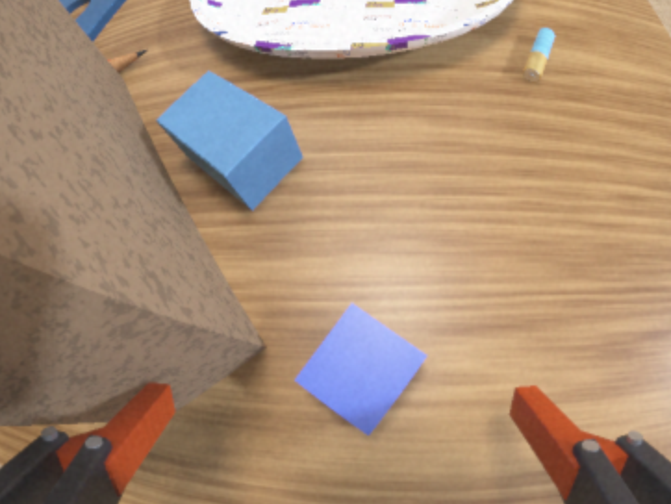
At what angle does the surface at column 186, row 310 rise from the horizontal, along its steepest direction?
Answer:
90°
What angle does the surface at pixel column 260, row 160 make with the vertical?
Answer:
0°
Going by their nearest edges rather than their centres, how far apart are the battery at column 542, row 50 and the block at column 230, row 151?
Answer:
130mm
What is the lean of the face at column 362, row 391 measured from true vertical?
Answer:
90°
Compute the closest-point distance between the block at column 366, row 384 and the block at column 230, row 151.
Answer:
71mm
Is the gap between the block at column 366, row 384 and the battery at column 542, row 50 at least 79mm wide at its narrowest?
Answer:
Yes
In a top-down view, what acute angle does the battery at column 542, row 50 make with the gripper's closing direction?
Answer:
62°
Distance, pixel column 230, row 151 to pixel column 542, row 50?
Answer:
177mm
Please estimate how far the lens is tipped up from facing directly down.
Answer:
21°
